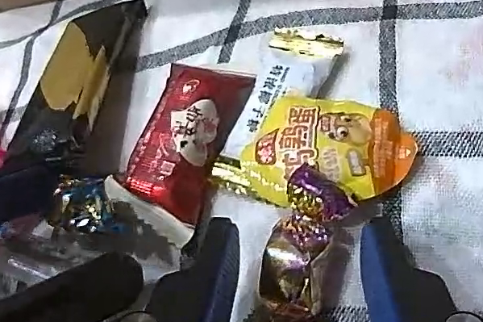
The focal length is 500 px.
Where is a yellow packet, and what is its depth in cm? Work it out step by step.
Pixel: (356, 144)
Endpoints: (246, 146), (413, 163)
Size in the image = sqrt((413 - 246)^2 + (163 - 146)^2) = 168 px
Actual size ≈ 4.7 cm
Distance = focal length * actual size / size in the image = 500 * 4.7 / 168 = 14.0 cm
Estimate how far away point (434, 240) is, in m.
0.127
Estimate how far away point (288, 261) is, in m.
0.117
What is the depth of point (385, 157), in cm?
13.4
